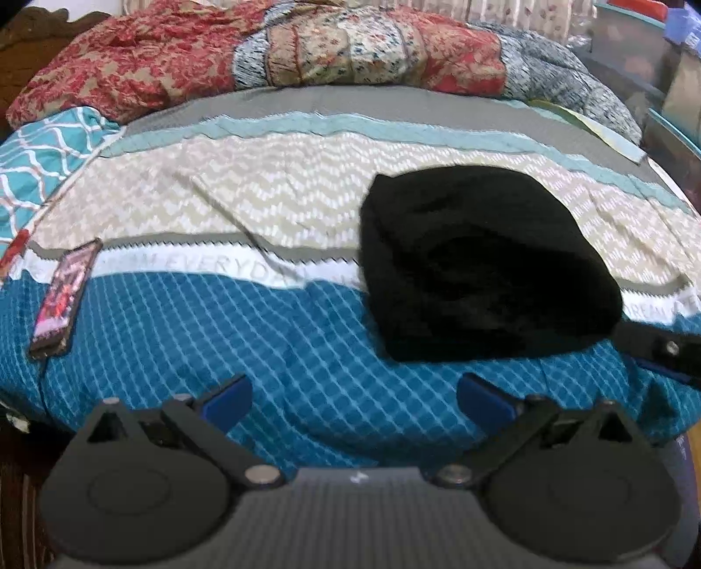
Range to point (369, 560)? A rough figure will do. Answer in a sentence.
Measured from the camera, point (369, 560) is 4 centimetres away.
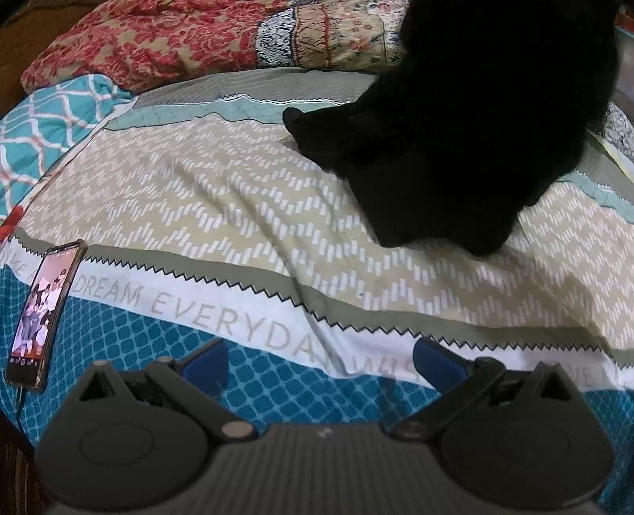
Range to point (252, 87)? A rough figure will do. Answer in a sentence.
Measured from the camera, point (252, 87) is 45 centimetres away.
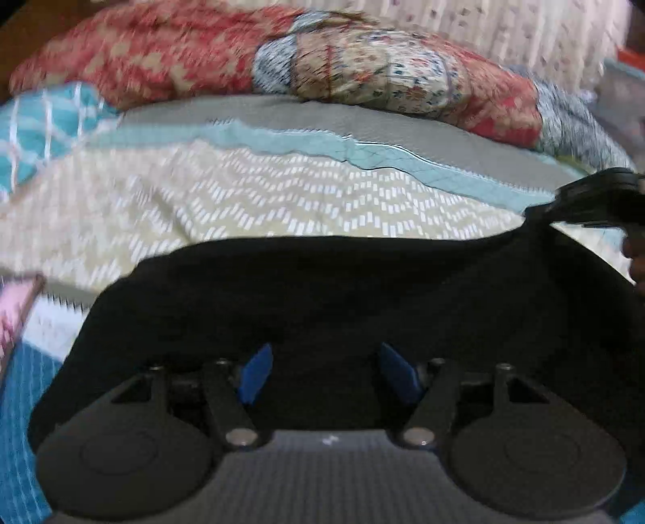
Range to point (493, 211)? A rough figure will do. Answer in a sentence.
Measured from the camera, point (493, 211) is 32 centimetres away.
